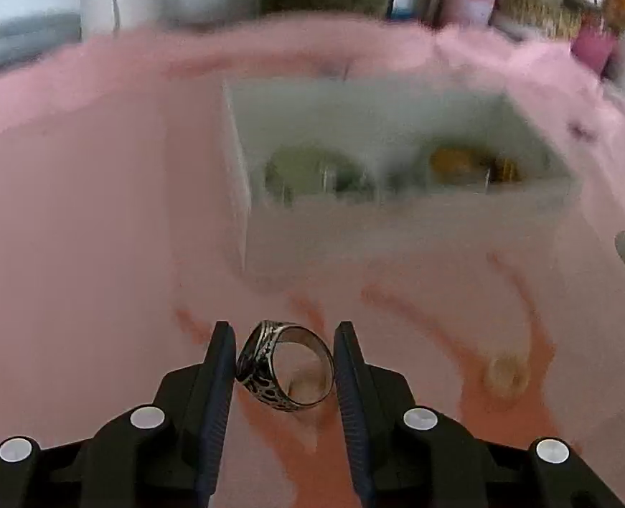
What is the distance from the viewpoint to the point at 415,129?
0.876 feet

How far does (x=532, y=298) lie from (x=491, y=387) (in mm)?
62

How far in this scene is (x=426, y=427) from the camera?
78 mm

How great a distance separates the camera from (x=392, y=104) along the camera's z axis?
25.0cm

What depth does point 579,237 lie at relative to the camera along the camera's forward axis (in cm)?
24.9

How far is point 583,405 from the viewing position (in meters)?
0.175

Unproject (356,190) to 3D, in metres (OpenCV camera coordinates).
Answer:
(0.023, -0.033, 0.231)

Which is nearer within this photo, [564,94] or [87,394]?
[87,394]

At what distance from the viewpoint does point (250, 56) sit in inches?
10.97

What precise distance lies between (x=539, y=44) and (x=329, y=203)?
0.355 meters

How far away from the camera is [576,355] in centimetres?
19.4

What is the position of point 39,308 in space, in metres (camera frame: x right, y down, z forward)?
(-0.121, 0.026, 0.168)

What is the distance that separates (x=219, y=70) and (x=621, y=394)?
1.033 feet

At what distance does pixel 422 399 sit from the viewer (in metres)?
0.173

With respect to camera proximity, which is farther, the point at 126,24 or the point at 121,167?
the point at 126,24

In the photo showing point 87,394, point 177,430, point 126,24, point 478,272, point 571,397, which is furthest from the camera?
point 126,24

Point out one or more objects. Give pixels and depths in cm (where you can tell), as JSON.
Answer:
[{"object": "cream ring", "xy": [506, 372]}, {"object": "white box", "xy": [392, 196]}, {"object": "pink cloth", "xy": [33, 239], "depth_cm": 18.9}, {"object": "greenish dish", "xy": [313, 174], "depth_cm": 22.9}, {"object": "dark patterned silver ring", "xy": [280, 366]}]

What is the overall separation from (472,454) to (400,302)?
0.132 meters
